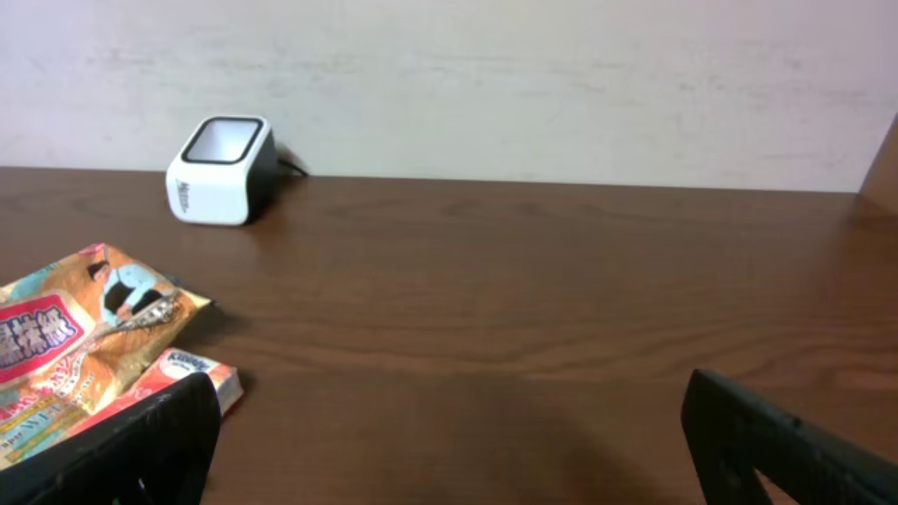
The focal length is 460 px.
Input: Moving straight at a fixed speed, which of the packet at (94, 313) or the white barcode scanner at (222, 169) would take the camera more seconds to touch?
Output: the white barcode scanner
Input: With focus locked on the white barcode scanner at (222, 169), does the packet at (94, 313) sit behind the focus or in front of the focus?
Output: in front of the focus
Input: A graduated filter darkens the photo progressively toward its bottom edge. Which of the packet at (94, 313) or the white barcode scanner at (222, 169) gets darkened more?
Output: the packet
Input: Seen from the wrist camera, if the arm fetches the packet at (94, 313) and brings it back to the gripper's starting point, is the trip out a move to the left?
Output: yes
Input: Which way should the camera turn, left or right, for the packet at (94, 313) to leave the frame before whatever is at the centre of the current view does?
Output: right
